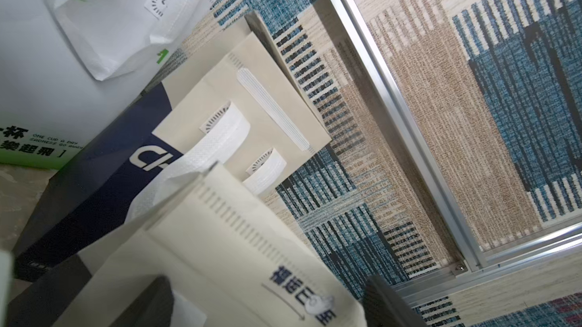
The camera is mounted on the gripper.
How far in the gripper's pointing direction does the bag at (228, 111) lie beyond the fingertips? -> 10.7 centimeters
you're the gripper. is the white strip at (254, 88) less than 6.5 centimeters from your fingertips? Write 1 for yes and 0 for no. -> 0
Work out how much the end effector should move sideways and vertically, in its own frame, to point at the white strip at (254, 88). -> 1.1 centimeters left, 3.5 centimeters up
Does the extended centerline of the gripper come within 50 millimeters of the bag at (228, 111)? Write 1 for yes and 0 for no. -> 1
